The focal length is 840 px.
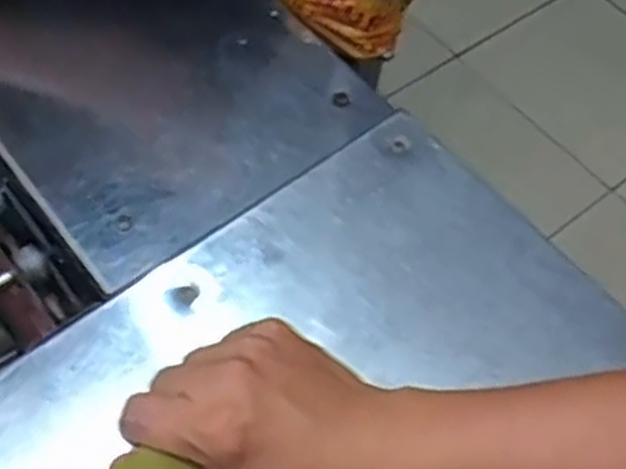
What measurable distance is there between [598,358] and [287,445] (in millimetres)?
192

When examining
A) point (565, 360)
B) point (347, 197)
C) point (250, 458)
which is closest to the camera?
point (250, 458)

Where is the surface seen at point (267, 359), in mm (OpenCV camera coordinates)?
(-21, 59, 398)

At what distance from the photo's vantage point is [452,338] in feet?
1.561

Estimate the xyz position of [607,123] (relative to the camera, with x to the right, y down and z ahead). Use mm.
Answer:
(645, -244, 1849)

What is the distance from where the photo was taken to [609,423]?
0.377 meters

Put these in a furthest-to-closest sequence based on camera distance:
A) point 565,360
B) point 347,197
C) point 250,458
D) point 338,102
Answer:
point 338,102 > point 347,197 > point 565,360 > point 250,458

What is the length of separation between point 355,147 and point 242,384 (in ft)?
0.667

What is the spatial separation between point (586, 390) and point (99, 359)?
0.249 meters

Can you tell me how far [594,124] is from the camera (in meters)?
1.880

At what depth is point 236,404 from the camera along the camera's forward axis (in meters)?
0.377

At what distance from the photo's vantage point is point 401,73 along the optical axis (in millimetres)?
1705

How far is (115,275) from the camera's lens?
0.488 m

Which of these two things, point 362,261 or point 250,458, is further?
point 362,261

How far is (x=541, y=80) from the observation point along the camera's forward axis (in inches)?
73.79

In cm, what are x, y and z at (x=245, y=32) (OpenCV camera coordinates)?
(-4.9, -14.6, 60.3)

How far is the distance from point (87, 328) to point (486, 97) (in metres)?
1.349

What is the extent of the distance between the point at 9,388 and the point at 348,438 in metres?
0.183

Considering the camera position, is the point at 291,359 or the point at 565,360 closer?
the point at 291,359

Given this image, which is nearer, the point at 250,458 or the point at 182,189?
the point at 250,458

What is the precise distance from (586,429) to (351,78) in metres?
0.292

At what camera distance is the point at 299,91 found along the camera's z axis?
0.575 m

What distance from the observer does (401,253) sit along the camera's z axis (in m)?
0.499
